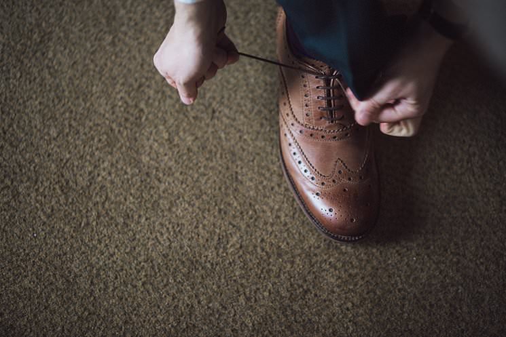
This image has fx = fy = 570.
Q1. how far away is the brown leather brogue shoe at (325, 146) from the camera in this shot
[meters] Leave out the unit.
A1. 0.641

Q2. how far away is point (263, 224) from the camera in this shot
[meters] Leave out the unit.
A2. 0.667

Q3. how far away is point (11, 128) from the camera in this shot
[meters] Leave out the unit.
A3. 0.699

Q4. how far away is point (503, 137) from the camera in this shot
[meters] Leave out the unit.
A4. 0.689

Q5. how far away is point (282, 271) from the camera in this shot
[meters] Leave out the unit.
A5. 0.654

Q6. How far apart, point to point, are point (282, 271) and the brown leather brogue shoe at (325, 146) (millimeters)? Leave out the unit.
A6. 150

